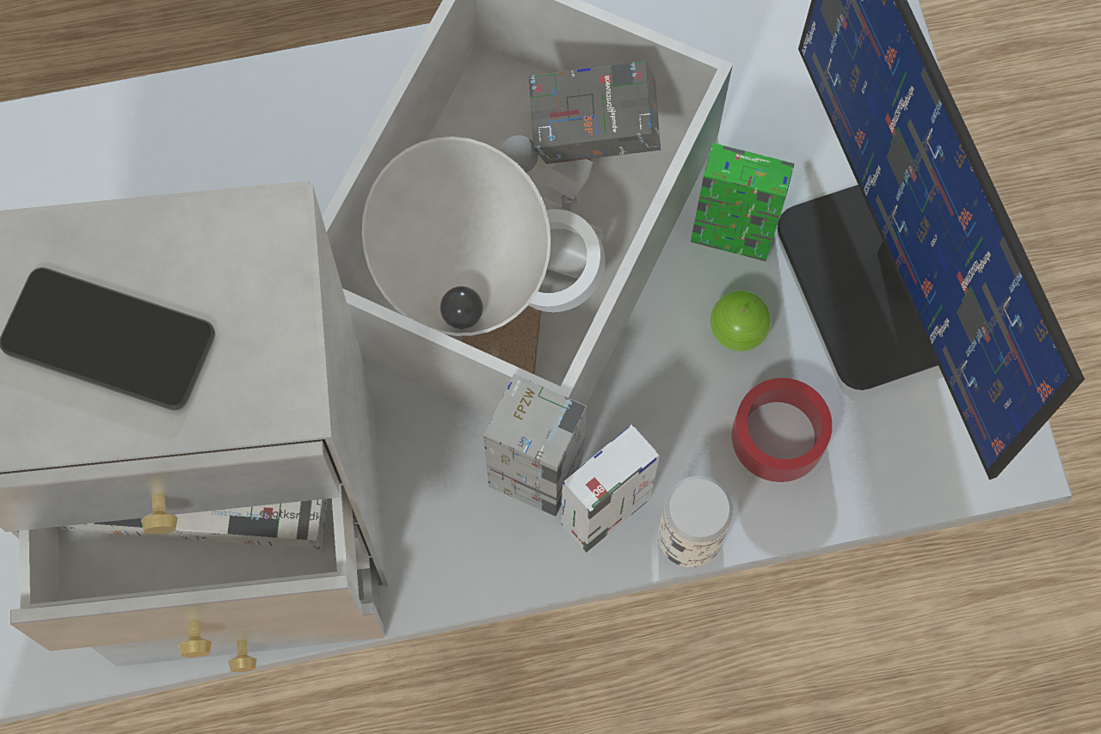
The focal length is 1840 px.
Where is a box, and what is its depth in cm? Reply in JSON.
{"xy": [534, 443], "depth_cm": 172.4}
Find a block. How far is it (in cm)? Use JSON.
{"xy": [569, 176], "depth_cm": 191.0}
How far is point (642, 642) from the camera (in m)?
2.603
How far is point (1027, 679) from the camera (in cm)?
258.9
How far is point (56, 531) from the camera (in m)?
1.601
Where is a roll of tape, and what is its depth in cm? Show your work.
Position in the image: (792, 397)
Edges: (758, 476), (804, 383)
Apparent size = sqrt((804 - 758)^2 + (476 - 383)^2) = 104 px
True size ≈ 10.7 cm
Distance = focal length * true size / apparent size = 1840 * 10.7 / 104 = 189.3 cm
